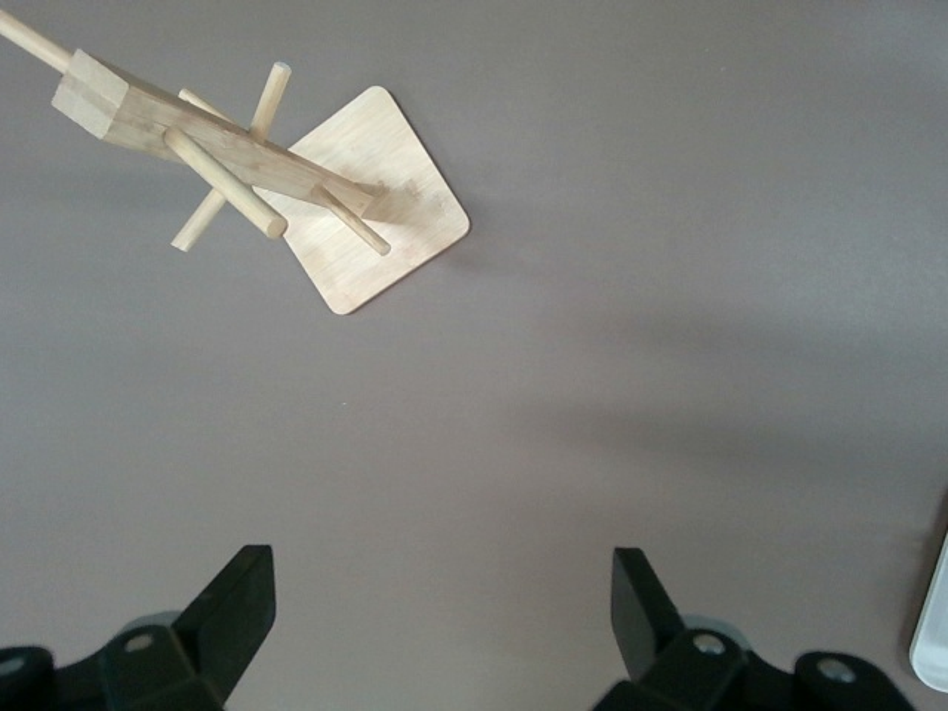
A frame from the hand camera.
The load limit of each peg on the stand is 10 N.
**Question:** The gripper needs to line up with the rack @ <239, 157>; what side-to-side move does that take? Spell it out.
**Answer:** twelve centimetres to the left

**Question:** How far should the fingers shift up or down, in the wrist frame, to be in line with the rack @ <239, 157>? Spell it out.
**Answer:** sixteen centimetres up

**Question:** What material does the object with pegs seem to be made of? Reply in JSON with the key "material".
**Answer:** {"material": "wood"}

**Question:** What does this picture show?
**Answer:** A wooden stand with several pegs and a square base is on a plain grey surface, with two black gripper fingers at the bottom edge and part of a white object at the right.

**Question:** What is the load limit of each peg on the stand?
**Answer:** Each peg has a load limit of 10 N.

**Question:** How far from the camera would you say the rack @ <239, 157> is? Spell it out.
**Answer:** thirty-one centimetres

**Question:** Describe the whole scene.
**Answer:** The camera looks down on a mostly empty grey surface with soft shadows. In the upper left is a light-coloured stand with round pegs and a square base with rounded corners. Two black gripper fingers reach in from the bottom, and the edge of a white object shows at the lower right.

